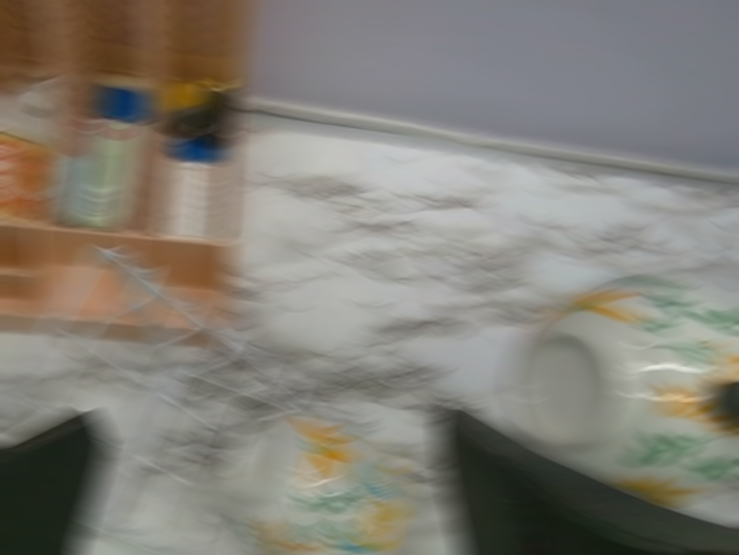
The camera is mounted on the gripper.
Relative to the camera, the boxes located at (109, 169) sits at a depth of 20.8 inches.
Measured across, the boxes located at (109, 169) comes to 1.6 inches.
